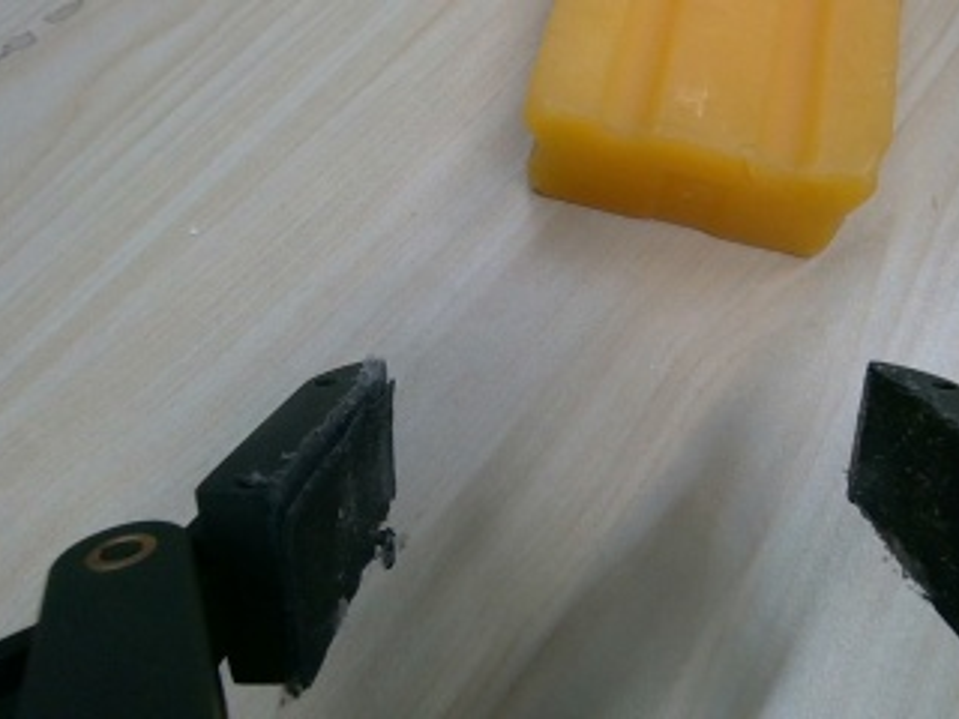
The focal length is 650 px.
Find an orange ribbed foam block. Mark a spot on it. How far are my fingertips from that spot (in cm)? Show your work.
Where the fingertips would meet: at (622, 403), depth ≈ 11.4 cm
Orange ribbed foam block: at (717, 115), depth ≈ 12.5 cm
Ahead = object depth - fingertip depth = 12.5 - 11.4 = 1.1 cm
Right of the fingertips ≈ 1.9 cm
Down from the fingertips ≈ -5.5 cm
Total distance = √(ahead² + right² + down²) = √(1.1² + 1.9² + (-5.5)²) = 5.9 cm
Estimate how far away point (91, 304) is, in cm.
14.1
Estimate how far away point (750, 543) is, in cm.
12.9
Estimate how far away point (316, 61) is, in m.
0.163
